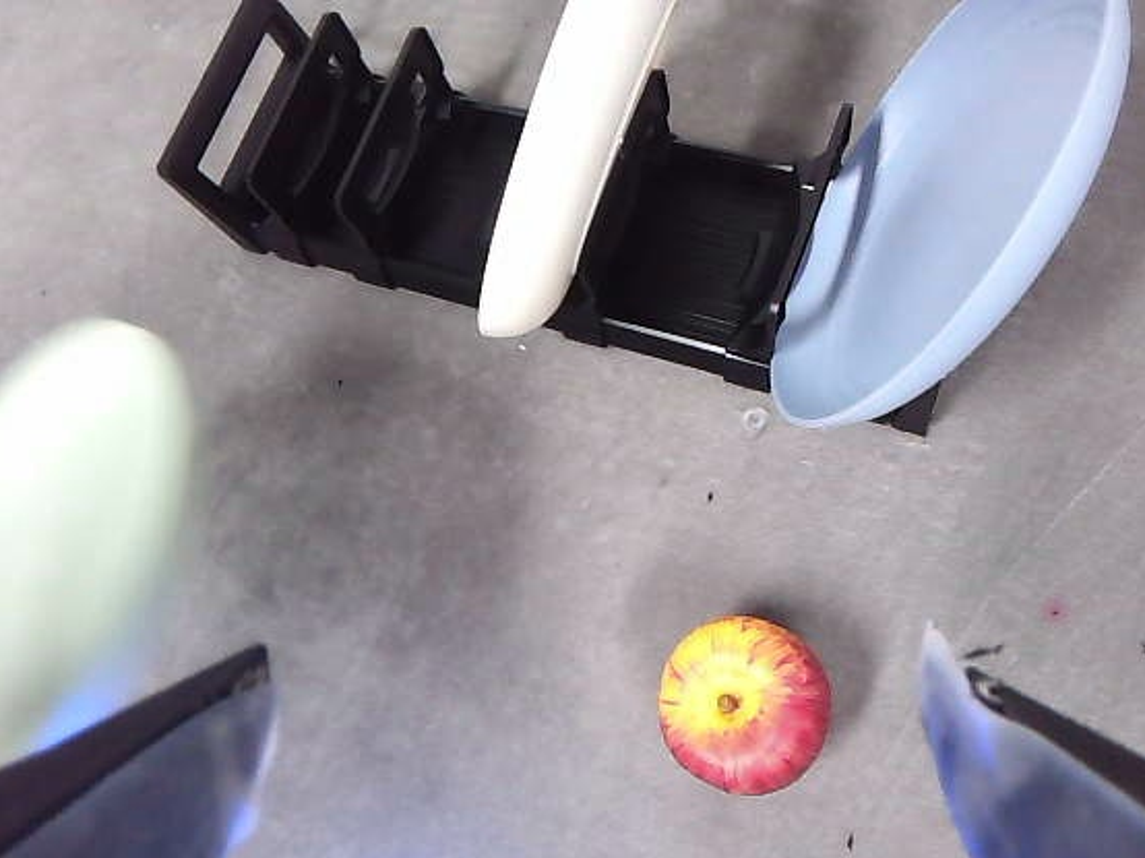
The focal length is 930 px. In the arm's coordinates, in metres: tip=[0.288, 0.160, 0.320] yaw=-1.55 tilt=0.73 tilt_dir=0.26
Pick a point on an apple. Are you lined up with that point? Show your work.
Apple: pixel (747, 706)
Going straight down, the gripper lands at: (737, 773)
Gap right in the image ≈ 0.008 m
Gap up in the image ≈ 0.022 m
Image right, in the arm's axes = (cos(yaw), sin(yaw)) = (cos(-1.55), sin(-1.55)) = (0.021, -1.000)
Image up, in the arm's axes = (-sin(yaw), cos(yaw)) = (1.000, 0.021)
Move = gap right · image right + gap up · image up = 0.008 · (0.021, -1.000) + 0.022 · (1.000, 0.021) = (0.022, -0.008) m
Goal = tip + move = (0.288, 0.160) + (0.022, -0.008) = (0.310, 0.152) m
Distance to move = √(0.022² + (-0.008)²) = 0.023 m
Lined up (within 0.02 m)? 0.023 ≥ 0.02, so no
